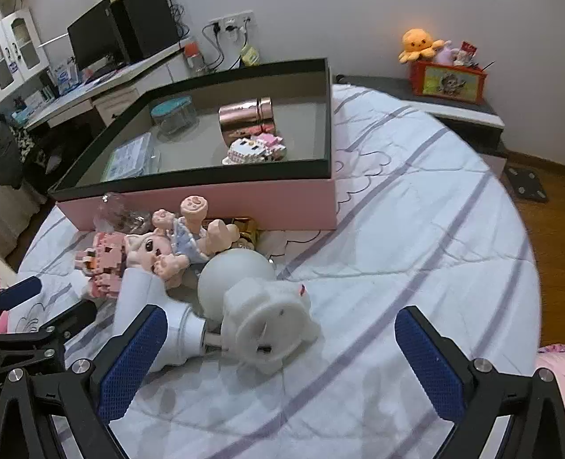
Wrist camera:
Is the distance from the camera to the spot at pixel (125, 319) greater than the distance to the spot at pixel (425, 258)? nope
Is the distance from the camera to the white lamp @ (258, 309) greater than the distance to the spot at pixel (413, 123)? nope
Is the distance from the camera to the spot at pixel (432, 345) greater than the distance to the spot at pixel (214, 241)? nope
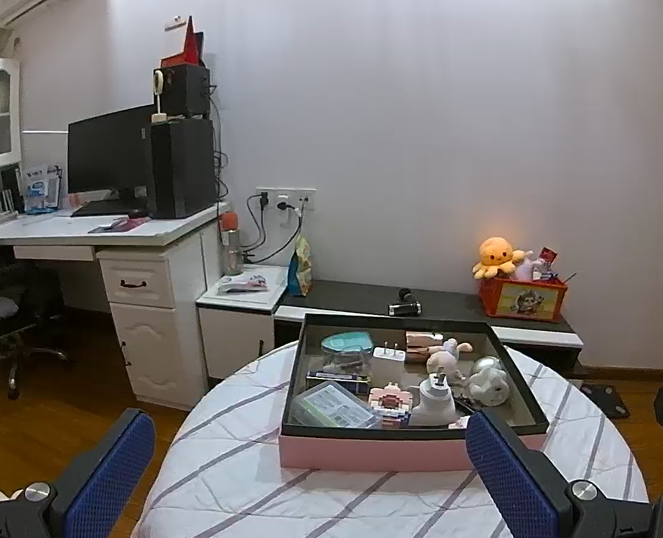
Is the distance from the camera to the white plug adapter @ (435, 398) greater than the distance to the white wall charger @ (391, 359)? nope
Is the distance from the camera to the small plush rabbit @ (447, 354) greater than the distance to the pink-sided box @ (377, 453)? yep
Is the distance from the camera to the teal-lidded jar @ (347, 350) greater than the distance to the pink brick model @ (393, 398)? yep
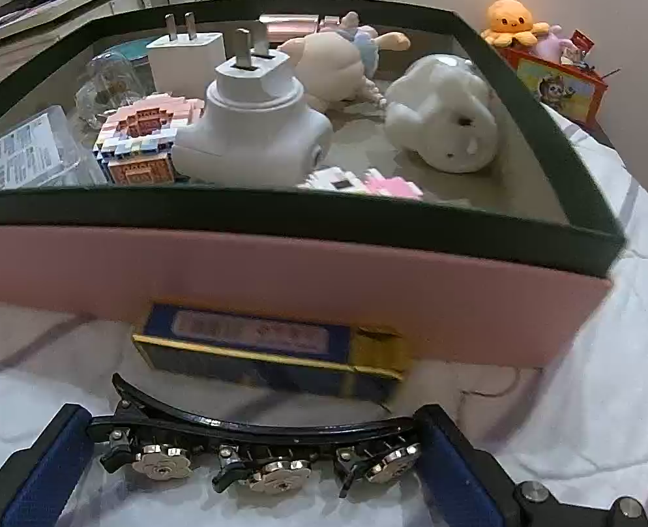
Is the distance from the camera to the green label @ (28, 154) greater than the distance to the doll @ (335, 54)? nope
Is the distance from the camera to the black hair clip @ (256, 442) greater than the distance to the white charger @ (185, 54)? nope
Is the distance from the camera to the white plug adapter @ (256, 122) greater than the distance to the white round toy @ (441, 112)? nope
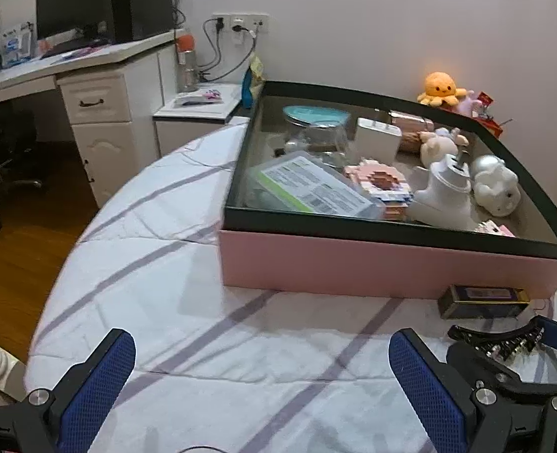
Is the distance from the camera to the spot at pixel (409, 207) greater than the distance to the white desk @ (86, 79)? nope
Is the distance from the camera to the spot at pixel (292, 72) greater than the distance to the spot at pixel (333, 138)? yep
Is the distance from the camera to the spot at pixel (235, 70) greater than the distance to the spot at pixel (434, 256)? yep
